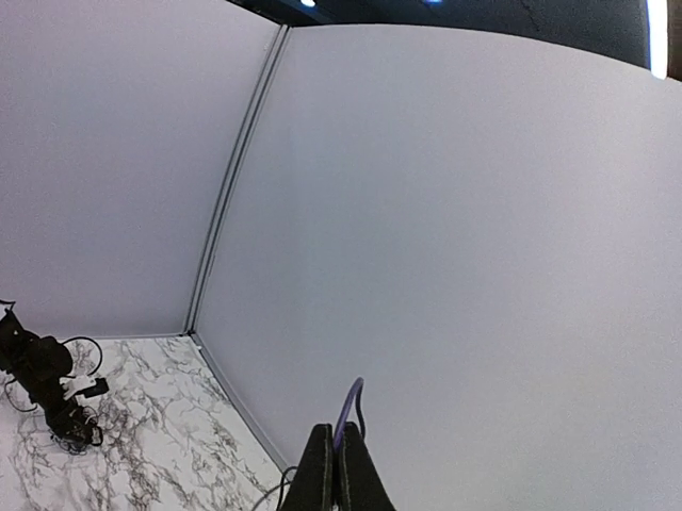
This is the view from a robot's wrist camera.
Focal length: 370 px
The camera sees the spot at (217,279) at a depth of 100.6 cm.
Comparing the spot at (176,91) with the spot at (516,72), the nearer to the camera is the spot at (516,72).
The estimated depth of the spot at (538,314) from the camera is 41.8 cm.
Out of the spot at (322,366) and the spot at (598,478), the one further from the camera is the spot at (322,366).
The z-distance from the camera to the spot at (476,186) is 49.4 cm.
